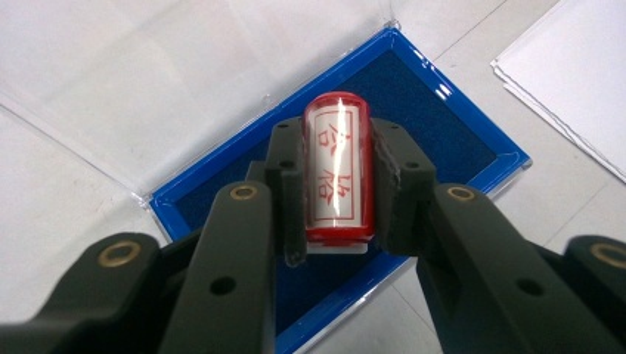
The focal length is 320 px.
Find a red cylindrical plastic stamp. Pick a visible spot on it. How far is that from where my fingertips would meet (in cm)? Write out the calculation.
Where the fingertips would meet: pixel (327, 163), depth ≈ 10.8 cm
Red cylindrical plastic stamp: pixel (337, 124), depth ≈ 10.3 cm
Ahead = object depth − fingertip depth = 10.3 − 10.8 = -0.5 cm
Right of the fingertips ≈ 0.3 cm
Down from the fingertips ≈ -1.2 cm
Total distance = √(ahead² + right² + down²) = √((-0.5)² + 0.3² + (-1.2)²) = 1.3 cm
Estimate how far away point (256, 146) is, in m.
0.14
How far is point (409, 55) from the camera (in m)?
0.14
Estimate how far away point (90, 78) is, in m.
0.17
